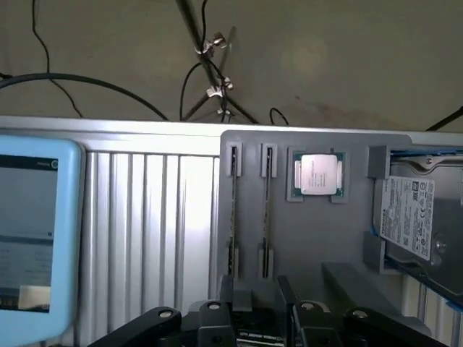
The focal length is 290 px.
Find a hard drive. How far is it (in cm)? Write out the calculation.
Location: (423, 202)
Endpoints: (418, 156), (418, 280)
Size in the image = 280 − 156 = 124 px
True size ≈ 10.2 cm
Distance from the camera = focal length × true size / size in the image = 290 × 10.2 / 124 = 23.9 cm
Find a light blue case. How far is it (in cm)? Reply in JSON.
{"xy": [22, 327], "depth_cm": 29.5}
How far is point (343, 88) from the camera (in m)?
1.162
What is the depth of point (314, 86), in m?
1.164
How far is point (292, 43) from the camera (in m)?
1.158
